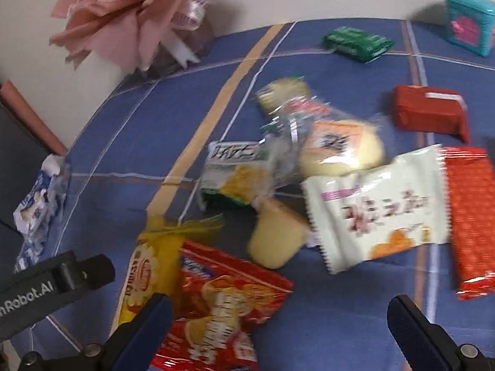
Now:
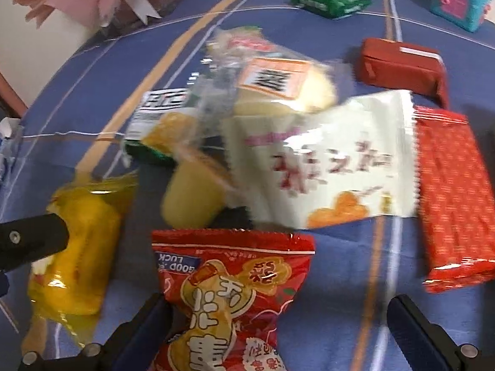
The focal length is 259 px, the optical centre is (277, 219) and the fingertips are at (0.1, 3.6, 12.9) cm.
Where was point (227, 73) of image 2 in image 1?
[289, 131]
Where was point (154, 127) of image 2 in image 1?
[228, 177]
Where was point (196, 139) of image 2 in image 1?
[271, 189]
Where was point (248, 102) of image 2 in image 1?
[317, 162]
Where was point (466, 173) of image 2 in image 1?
[486, 203]
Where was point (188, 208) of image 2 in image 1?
[274, 248]
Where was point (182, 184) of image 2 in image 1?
[267, 229]
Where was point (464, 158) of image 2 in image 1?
[484, 189]
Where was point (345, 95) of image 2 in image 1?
[389, 148]
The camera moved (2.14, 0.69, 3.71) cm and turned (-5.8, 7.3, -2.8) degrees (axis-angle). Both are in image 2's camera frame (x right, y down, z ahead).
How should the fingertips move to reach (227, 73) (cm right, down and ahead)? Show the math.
In image 1: (289, 131)
Lens distortion: too large to triangulate
Depth ≈ 12.1 cm
Right of the camera ≈ -2.7 cm
Down from the camera ≈ -7.8 cm
From the fingertips = (right, down, depth) − fingertips = (-2.7, -7.8, 12.1) − (0.1, 3.6, 12.9) = (-2.8, -11.4, -0.8) cm
Would closing now pinch that exact spot? no
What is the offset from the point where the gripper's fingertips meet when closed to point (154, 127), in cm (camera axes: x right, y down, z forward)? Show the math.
In image 1: (228, 177)
Lens distortion: too large to triangulate
Depth ≈ 14.6 cm
Right of the camera ≈ -8.0 cm
Down from the camera ≈ -6.0 cm
From the fingertips = (right, down, depth) − fingertips = (-8.0, -6.0, 14.6) − (0.1, 3.6, 12.9) = (-8.1, -9.6, 1.7) cm
Would closing now pinch that exact spot? no
